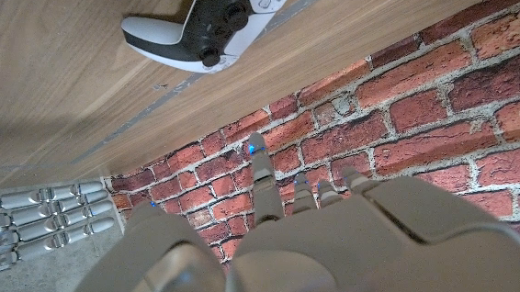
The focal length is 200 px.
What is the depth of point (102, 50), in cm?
22.4
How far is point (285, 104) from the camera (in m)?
0.575
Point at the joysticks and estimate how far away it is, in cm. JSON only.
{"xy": [210, 27], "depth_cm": 17.6}
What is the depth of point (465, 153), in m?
0.352
